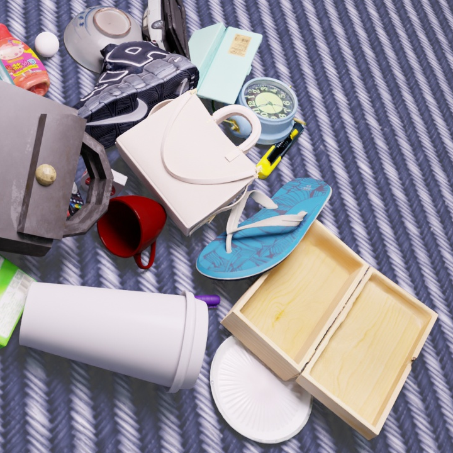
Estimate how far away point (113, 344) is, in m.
0.671
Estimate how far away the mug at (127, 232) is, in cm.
84.2
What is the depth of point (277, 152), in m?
1.014
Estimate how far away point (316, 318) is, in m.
0.817
